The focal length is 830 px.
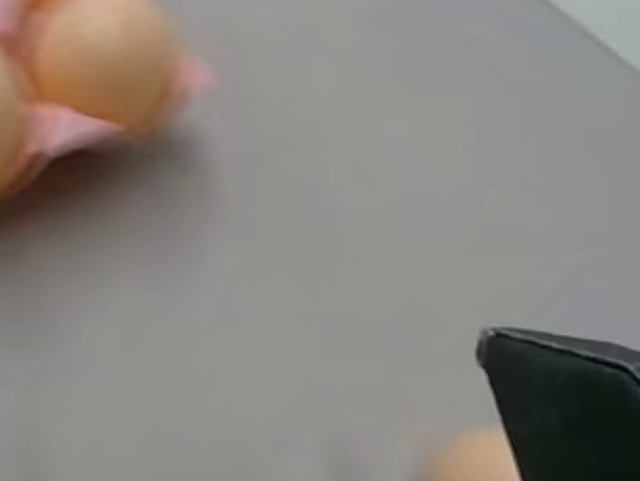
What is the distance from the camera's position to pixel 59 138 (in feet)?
0.62

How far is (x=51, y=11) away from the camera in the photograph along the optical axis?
20.4cm

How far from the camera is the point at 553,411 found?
9.2cm

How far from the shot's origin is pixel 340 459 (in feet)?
0.62

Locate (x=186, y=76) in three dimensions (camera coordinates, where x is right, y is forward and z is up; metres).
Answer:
(-0.035, 0.214, 0.043)

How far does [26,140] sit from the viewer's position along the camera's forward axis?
0.18 metres

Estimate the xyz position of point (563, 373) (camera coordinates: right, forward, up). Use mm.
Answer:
(25, 89, -14)

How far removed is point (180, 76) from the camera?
0.691ft

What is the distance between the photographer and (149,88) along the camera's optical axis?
0.20 meters

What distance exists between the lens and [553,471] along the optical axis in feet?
0.30

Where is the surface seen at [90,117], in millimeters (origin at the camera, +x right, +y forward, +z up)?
(-56, 196, 30)

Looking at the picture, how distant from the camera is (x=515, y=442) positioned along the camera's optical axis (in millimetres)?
100
